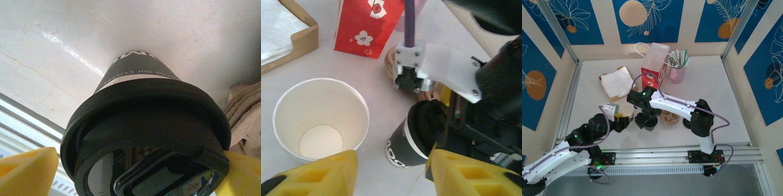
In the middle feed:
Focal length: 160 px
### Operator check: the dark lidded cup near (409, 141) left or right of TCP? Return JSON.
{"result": "right"}

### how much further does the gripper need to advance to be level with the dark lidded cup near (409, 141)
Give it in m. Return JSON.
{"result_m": 0.084}

